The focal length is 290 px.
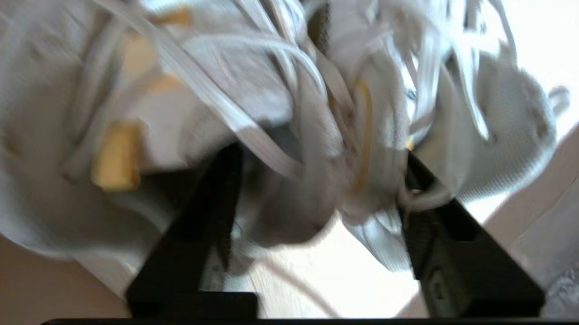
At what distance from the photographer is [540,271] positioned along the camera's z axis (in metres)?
0.429

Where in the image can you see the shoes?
[204, 90]

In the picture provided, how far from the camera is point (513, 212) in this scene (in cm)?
34.8

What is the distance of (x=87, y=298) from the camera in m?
0.273
